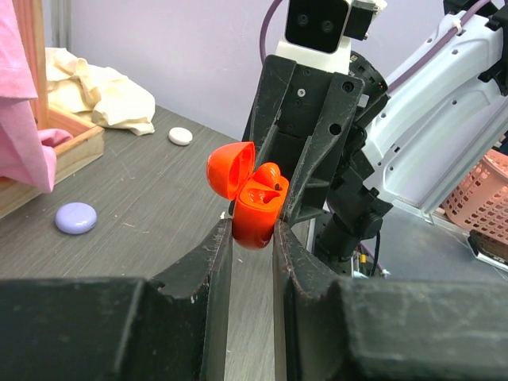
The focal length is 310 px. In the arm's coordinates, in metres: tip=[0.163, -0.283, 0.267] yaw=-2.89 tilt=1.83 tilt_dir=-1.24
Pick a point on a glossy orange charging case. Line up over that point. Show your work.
Glossy orange charging case: pixel (258, 192)
Spot straight below the gripper: (249, 227)
Offset right in the picture ≈ 0.000 m
Offset up in the picture ≈ 0.007 m
Picture right, in the arm's axes = (cos(yaw), sin(yaw)) = (cos(-2.89), sin(-2.89)) = (-0.969, -0.249)
Picture up, in the arm's axes = (-sin(yaw), cos(yaw)) = (0.249, -0.969)
Move = offset right * picture right + offset up * picture up = 0.000 * (-0.969, -0.249) + 0.007 * (0.249, -0.969) = (0.002, -0.007) m
New position = tip + move = (0.163, -0.283) + (0.002, -0.007) = (0.165, -0.290) m
Length of the move = sqrt(0.002^2 + (-0.007)^2) = 0.007 m
Lined up before moving (within 0.02 m)? 0.007 < 0.02, so yes
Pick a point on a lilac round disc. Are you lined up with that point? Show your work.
Lilac round disc: pixel (76, 217)
Spot straight below the gripper: (249, 227)
Offset right in the picture ≈ -0.172 m
Offset up in the picture ≈ 0.199 m
Picture right, in the arm's axes = (cos(yaw), sin(yaw)) = (cos(-2.89), sin(-2.89)) = (-0.969, -0.249)
Picture up, in the arm's axes = (-sin(yaw), cos(yaw)) = (0.249, -0.969)
Move = offset right * picture right + offset up * picture up = -0.172 * (-0.969, -0.249) + 0.199 * (0.249, -0.969) = (0.216, -0.150) m
New position = tip + move = (0.163, -0.283) + (0.216, -0.150) = (0.379, -0.433) m
Length of the move = sqrt(0.216^2 + (-0.150)^2) = 0.263 m
Lined up (within 0.02 m)? 0.263 >= 0.02, so no
